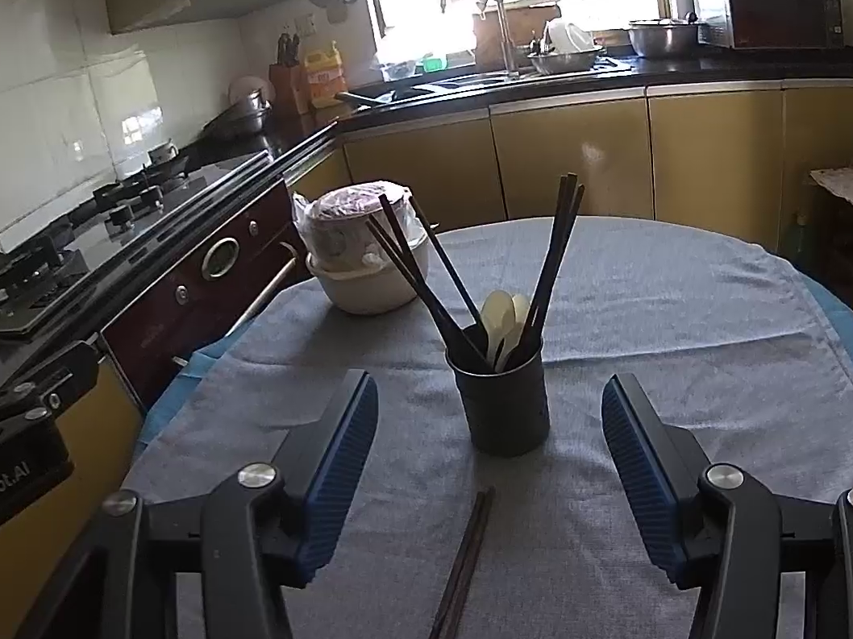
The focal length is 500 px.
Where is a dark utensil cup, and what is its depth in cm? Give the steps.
Position in the image: (505, 406)
Edge pixels: (463, 407), (546, 397)
Span in pixels = √((546 - 463)² + (407 - 397)²) = 84 px
Real span ≈ 7.0 cm
Distance from the camera = focal length · real span / span in pixels = 500 · 7.0 / 84 = 41.7 cm
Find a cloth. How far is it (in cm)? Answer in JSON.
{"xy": [572, 632], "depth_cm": 25.7}
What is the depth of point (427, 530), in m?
0.357
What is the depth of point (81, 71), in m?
0.934
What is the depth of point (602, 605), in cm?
27.1
